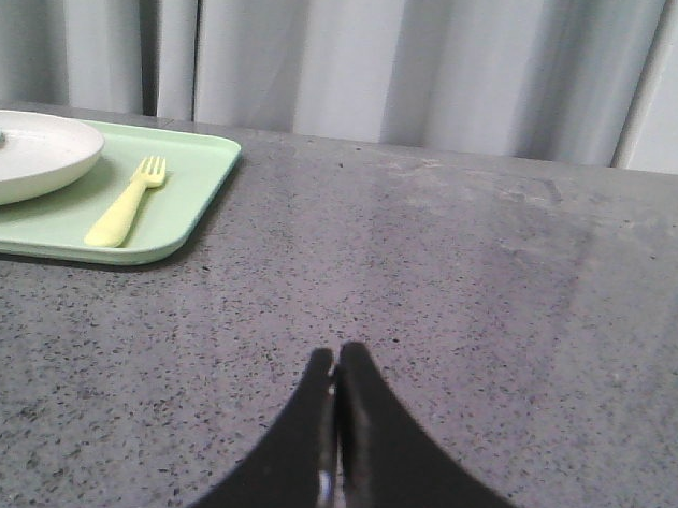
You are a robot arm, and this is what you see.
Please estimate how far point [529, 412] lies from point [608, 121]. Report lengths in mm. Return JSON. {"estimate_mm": 533}
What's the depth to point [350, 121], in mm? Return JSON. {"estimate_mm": 651}
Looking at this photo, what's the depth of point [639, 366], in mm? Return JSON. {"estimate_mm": 285}
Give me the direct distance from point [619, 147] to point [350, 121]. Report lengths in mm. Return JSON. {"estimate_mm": 338}
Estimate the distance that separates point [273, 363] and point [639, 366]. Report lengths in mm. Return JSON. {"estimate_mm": 193}
